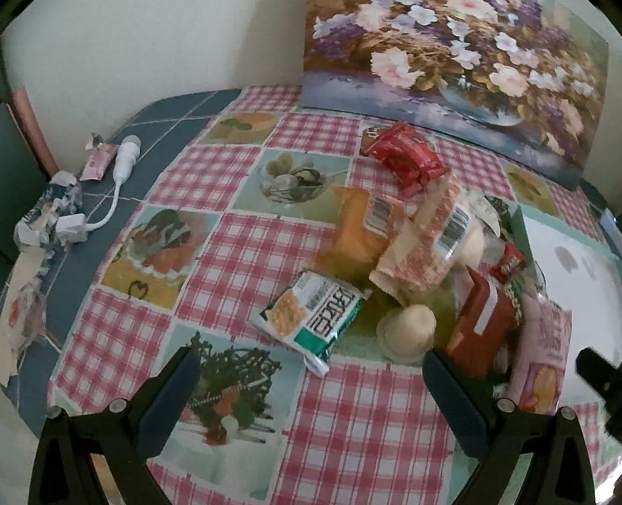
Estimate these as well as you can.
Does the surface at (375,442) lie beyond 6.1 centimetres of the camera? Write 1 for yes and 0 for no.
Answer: 1
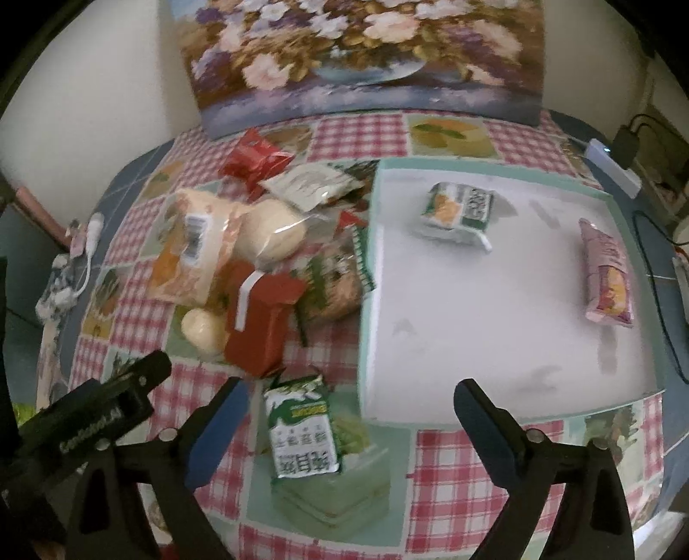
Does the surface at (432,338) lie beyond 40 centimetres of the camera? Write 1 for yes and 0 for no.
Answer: 0
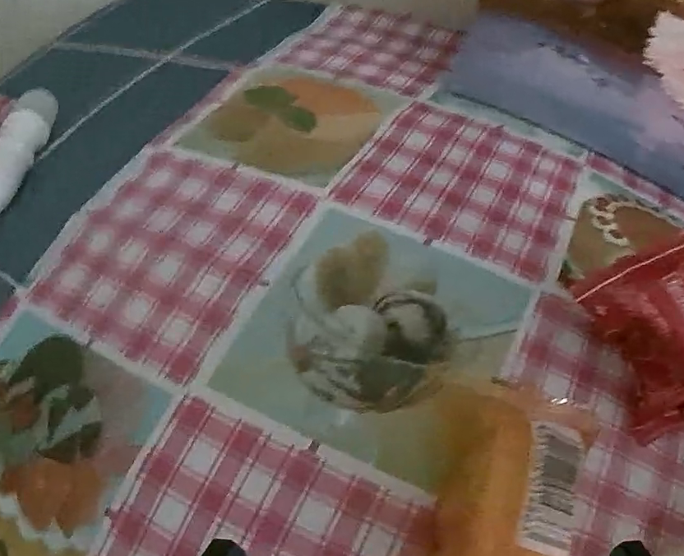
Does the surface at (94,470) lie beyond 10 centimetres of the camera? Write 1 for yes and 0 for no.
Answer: 1
